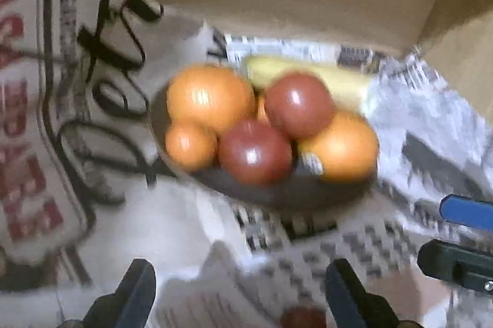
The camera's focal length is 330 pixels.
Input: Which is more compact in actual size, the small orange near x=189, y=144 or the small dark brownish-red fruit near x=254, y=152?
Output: the small orange
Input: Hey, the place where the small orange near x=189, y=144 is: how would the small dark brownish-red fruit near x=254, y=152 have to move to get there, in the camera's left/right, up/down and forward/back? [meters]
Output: left by 0.040 m, up by 0.005 m, back by 0.001 m
